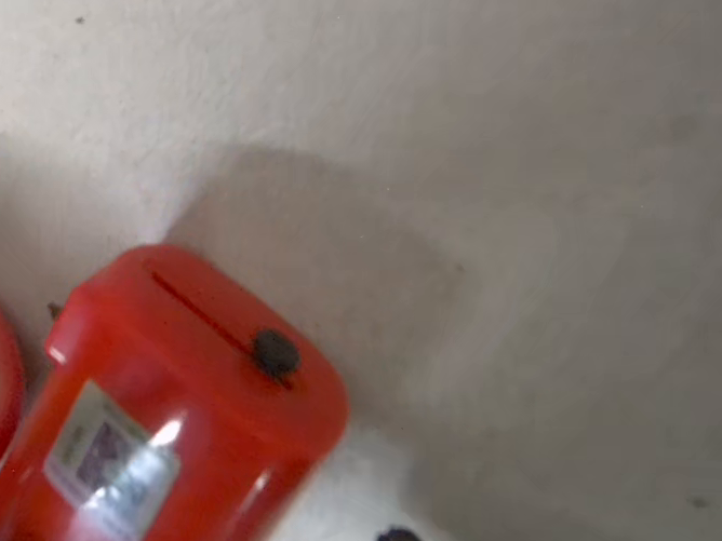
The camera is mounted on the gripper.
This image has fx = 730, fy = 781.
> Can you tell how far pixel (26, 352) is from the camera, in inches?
4.9 inches
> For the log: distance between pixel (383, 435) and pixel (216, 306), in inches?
1.3 inches
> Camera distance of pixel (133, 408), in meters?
0.086 meters
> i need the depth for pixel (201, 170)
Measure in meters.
0.107 meters
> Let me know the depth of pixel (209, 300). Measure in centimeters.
9.9 centimeters
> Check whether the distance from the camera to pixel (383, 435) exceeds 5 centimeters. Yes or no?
yes
